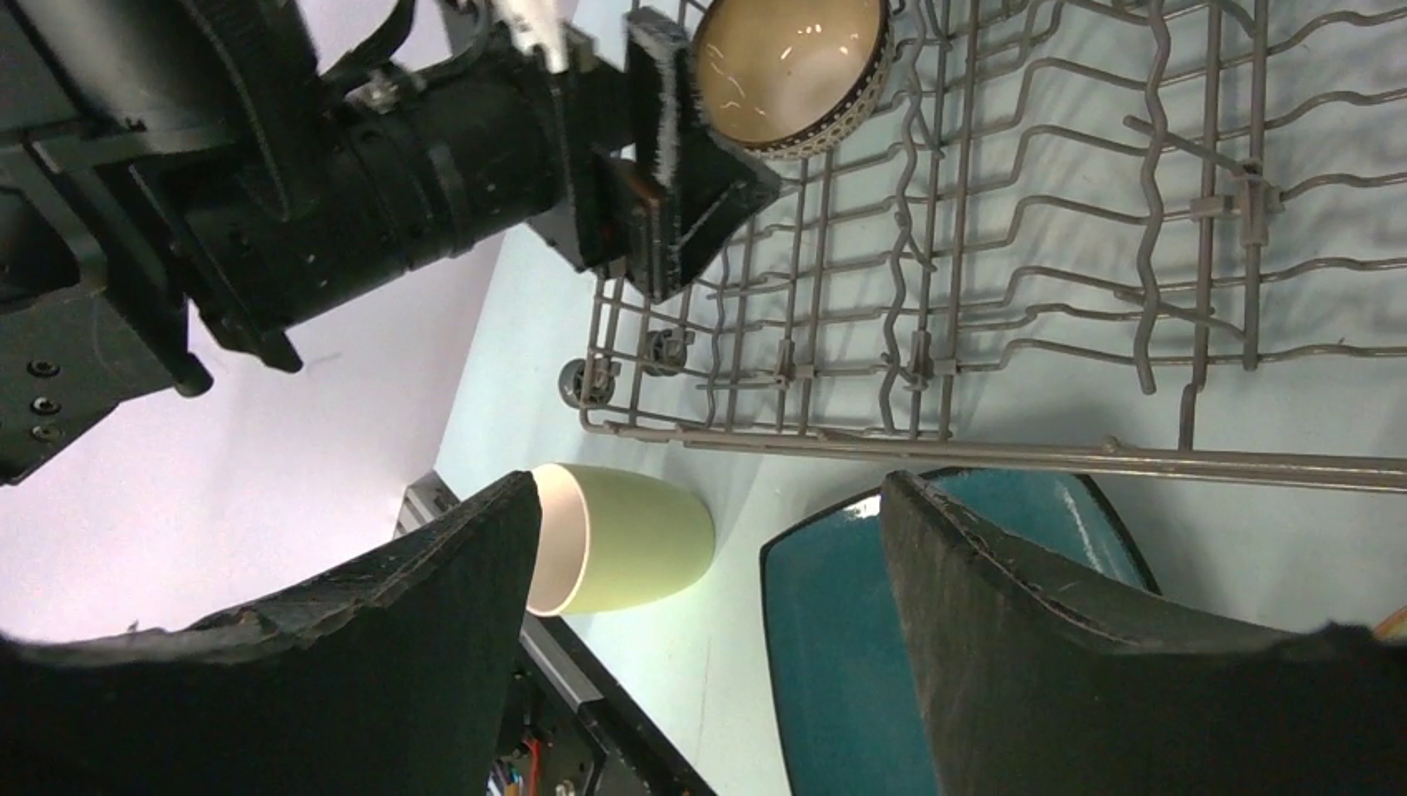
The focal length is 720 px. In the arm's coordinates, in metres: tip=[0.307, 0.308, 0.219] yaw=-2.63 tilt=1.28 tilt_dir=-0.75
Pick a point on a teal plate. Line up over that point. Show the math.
Teal plate: pixel (842, 639)
Where the gripper would land: (1079, 531)
Gap right in the picture ≈ -0.109 m
Gap up in the picture ≈ -0.045 m
Picture right, in the arm's axes = (cos(yaw), sin(yaw)) = (cos(-2.63), sin(-2.63)) = (-0.872, -0.490)
Picture up, in the arm's axes = (-sin(yaw), cos(yaw)) = (0.490, -0.872)
Move = gap right × picture right + gap up × picture up = -0.109 × (-0.872, -0.490) + (-0.045) × (0.490, -0.872) = (0.073, 0.093) m
Target = tip + move = (0.307, 0.308) + (0.073, 0.093) = (0.380, 0.401) m
Distance to move = √(0.073² + 0.093²) = 0.118 m
Lined up before the move (within 0.02 m)? 0.118 ≥ 0.02, so no
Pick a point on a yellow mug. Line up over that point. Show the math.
Yellow mug: pixel (628, 539)
Where the gripper would land: (1079, 531)
Gap right in the picture ≈ -0.200 m
Gap up in the picture ≈ 0.005 m
Picture right, in the arm's axes = (cos(yaw), sin(yaw)) = (cos(-2.63), sin(-2.63)) = (-0.872, -0.490)
Picture up, in the arm's axes = (-sin(yaw), cos(yaw)) = (0.490, -0.872)
Move = gap right × picture right + gap up × picture up = -0.200 × (-0.872, -0.490) + 0.005 × (0.490, -0.872) = (0.177, 0.094) m
Target = tip + move = (0.307, 0.308) + (0.177, 0.094) = (0.484, 0.402) m
Distance to move = √(0.177² + 0.094²) = 0.200 m
Lined up before the move (within 0.02 m)? 0.200 ≥ 0.02, so no
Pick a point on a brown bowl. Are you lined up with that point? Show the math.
Brown bowl: pixel (788, 67)
Where the gripper would land: (1079, 531)
Gap right in the picture ≈ -0.111 m
Gap up in the picture ≈ 0.270 m
Picture right, in the arm's axes = (cos(yaw), sin(yaw)) = (cos(-2.63), sin(-2.63)) = (-0.872, -0.490)
Picture up, in the arm's axes = (-sin(yaw), cos(yaw)) = (0.490, -0.872)
Move = gap right × picture right + gap up × picture up = -0.111 × (-0.872, -0.490) + 0.270 × (0.490, -0.872) = (0.229, -0.181) m
Target = tip + move = (0.307, 0.308) + (0.229, -0.181) = (0.536, 0.127) m
Distance to move = √(0.229² + (-0.181)²) = 0.292 m
Lined up (within 0.02 m)? 0.292 ≥ 0.02, so no
